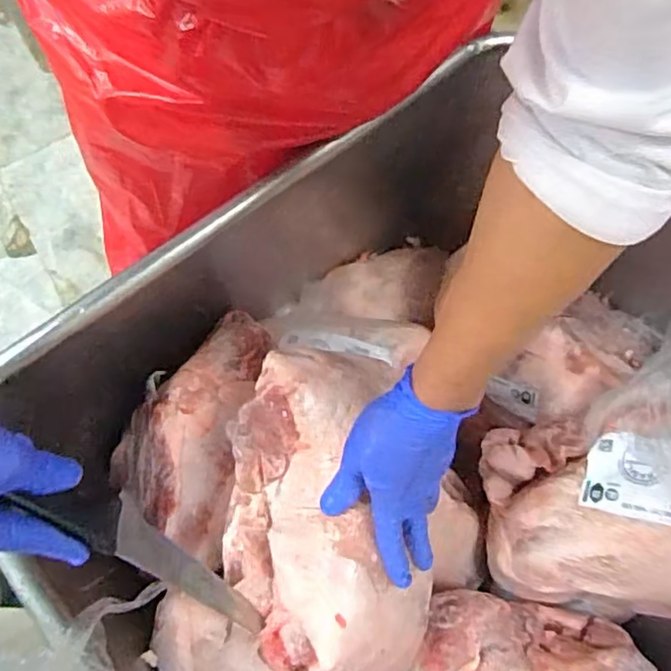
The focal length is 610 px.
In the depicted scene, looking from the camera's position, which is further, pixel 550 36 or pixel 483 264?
pixel 483 264

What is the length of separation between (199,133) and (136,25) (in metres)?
0.11

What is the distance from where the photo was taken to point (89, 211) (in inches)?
52.44

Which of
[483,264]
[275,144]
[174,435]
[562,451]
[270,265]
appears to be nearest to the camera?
[483,264]

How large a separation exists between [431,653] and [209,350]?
384 millimetres

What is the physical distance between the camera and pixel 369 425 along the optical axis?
0.47 metres

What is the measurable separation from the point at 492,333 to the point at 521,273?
4.3 centimetres

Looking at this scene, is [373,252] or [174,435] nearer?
[174,435]

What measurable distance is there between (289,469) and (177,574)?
124 mm

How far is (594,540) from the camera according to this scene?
603 millimetres

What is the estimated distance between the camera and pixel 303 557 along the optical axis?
50.9 cm

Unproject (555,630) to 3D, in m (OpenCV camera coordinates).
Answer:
(0.236, 0.317, 0.662)

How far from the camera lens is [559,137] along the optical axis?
11.85 inches

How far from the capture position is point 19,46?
149.9 cm

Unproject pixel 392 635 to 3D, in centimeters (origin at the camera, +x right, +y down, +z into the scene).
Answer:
(4.7, 24.9, 50.9)

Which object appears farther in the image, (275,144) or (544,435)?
(544,435)

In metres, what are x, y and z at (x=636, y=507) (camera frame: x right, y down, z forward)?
(0.293, 0.168, 0.602)

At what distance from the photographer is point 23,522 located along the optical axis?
1.253 ft

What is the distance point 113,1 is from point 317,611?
1.576ft

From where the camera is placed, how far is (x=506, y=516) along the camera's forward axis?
669mm

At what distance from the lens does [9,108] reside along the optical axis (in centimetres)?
147.4

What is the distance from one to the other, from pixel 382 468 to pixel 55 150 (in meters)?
1.27

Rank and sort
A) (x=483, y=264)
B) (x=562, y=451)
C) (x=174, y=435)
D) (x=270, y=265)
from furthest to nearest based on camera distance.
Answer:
(x=270, y=265) → (x=562, y=451) → (x=174, y=435) → (x=483, y=264)
